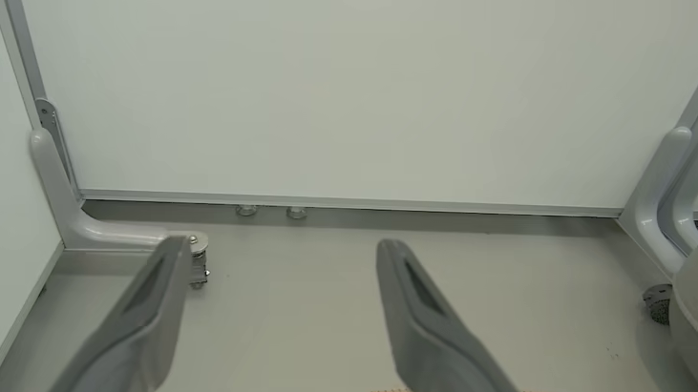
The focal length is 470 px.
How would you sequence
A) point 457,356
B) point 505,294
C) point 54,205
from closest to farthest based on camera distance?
point 457,356, point 54,205, point 505,294

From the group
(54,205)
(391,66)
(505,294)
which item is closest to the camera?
(54,205)

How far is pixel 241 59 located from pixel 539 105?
17.13 inches

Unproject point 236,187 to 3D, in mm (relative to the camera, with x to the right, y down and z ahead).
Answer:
(-183, -15, 751)

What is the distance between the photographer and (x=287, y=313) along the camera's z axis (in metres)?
0.67

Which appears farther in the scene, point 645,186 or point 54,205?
point 645,186

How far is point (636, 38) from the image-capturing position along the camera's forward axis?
0.70 m

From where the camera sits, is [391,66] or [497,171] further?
[497,171]

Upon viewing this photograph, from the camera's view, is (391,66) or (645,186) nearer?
(391,66)

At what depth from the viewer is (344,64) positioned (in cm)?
66.0

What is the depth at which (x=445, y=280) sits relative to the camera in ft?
2.54

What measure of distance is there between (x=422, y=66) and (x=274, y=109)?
21.3 centimetres

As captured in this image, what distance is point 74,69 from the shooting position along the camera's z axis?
1.981ft

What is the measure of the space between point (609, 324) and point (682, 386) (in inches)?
4.53

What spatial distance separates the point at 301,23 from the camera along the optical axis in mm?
620

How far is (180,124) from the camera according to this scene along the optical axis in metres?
0.67

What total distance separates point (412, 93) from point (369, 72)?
0.07 meters

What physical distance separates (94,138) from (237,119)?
22.4cm

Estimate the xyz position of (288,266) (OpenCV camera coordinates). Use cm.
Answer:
(-9.6, 11.5, 75.2)

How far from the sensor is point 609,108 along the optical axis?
0.76 metres

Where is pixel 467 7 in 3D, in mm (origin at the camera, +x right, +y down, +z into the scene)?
(148, -241, 641)

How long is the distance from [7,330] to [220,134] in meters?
0.39

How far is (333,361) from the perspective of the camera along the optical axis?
617 millimetres
